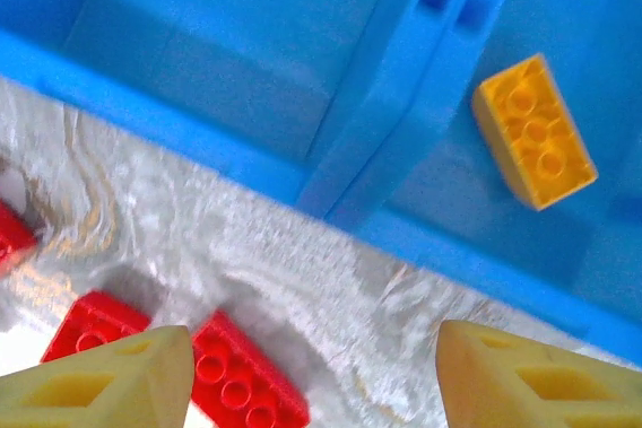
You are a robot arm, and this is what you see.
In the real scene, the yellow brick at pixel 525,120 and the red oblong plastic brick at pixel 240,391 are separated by 7 in, point to point.
